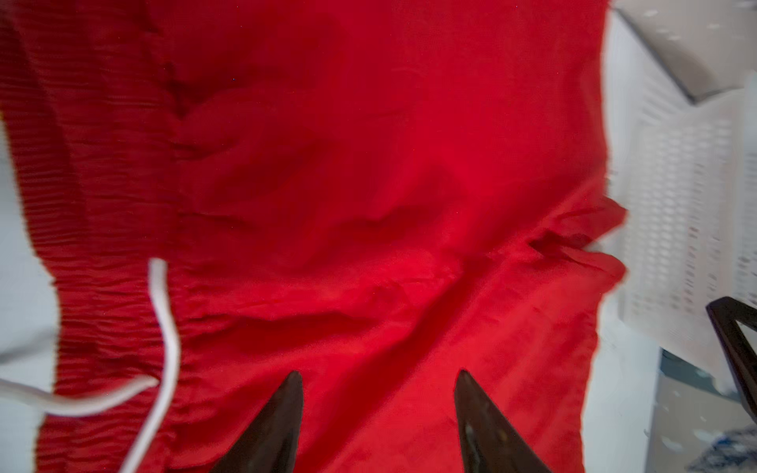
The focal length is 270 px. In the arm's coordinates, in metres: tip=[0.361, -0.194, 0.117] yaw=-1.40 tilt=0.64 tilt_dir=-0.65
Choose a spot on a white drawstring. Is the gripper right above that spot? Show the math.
White drawstring: at (159, 293)
Where the gripper would land: (313, 316)
Gap right in the picture: about -0.073 m
Gap up in the picture: about 0.023 m
Picture right, in the arm's axes = (cos(yaw), sin(yaw)) = (cos(-1.40), sin(-1.40)) = (0.170, -0.985)
Picture up, in the arm's axes = (-sin(yaw), cos(yaw)) = (0.985, 0.170)
Move = gap right * picture right + gap up * picture up = -0.073 * (0.170, -0.985) + 0.023 * (0.985, 0.170) = (0.010, 0.076) m
New position = tip + move = (0.361, -0.194) + (0.010, 0.076) = (0.371, -0.118) m
Distance to move = sqrt(0.010^2 + 0.076^2) = 0.077 m
Lined up (within 0.02 m)? 0.077 >= 0.02, so no
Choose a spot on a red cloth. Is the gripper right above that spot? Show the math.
Red cloth: at (351, 158)
Where the gripper would land: (313, 316)
Gap right in the picture: about 0.027 m
Gap up in the picture: about 0.092 m
Picture right, in the arm's axes = (cos(yaw), sin(yaw)) = (cos(-1.40), sin(-1.40)) = (0.170, -0.985)
Picture up, in the arm's axes = (-sin(yaw), cos(yaw)) = (0.985, 0.170)
Move = gap right * picture right + gap up * picture up = 0.027 * (0.170, -0.985) + 0.092 * (0.985, 0.170) = (0.095, -0.011) m
New position = tip + move = (0.361, -0.194) + (0.095, -0.011) = (0.456, -0.205) m
Distance to move = sqrt(0.095^2 + (-0.011)^2) = 0.096 m
Lined up (within 0.02 m)? 0.096 >= 0.02, so no
